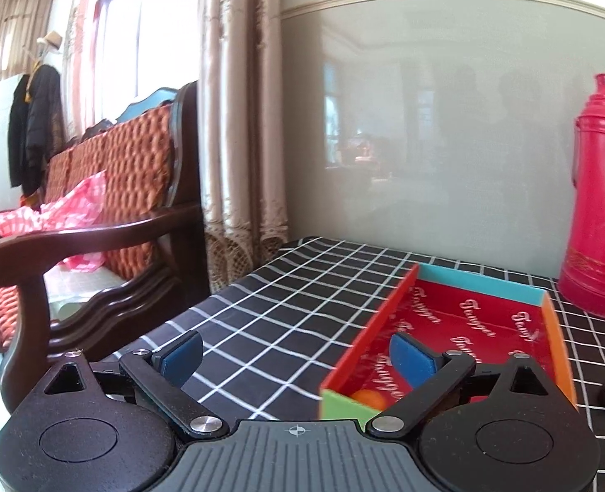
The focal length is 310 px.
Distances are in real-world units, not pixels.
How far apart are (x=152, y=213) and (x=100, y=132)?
2.329 feet

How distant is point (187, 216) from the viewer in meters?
0.661

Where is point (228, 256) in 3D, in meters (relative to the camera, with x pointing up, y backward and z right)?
(-0.021, -0.621, -0.150)

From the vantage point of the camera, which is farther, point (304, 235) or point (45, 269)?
point (304, 235)

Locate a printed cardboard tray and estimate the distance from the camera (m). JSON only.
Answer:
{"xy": [480, 317], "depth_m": 0.311}

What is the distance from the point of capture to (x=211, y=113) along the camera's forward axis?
0.562 metres

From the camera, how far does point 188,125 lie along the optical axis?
0.660 metres

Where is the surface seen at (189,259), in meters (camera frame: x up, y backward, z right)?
(-0.030, -0.699, -0.267)

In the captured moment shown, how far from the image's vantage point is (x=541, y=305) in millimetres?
260

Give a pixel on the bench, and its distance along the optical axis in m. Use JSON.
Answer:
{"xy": [125, 232], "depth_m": 0.524}

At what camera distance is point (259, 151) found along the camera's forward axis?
59.7 cm

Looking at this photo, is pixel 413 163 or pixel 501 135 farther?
pixel 413 163

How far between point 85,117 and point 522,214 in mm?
1915

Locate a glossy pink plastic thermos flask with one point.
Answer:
[600,206]

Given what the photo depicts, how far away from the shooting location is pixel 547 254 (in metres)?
0.431

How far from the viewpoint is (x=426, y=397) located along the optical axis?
69 millimetres

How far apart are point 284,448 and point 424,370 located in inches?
2.67

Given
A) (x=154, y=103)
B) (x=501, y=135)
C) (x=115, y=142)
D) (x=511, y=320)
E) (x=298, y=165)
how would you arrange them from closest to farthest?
(x=511, y=320) < (x=501, y=135) < (x=298, y=165) < (x=154, y=103) < (x=115, y=142)

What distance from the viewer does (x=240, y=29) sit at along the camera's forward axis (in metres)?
0.499

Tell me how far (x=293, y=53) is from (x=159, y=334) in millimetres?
630
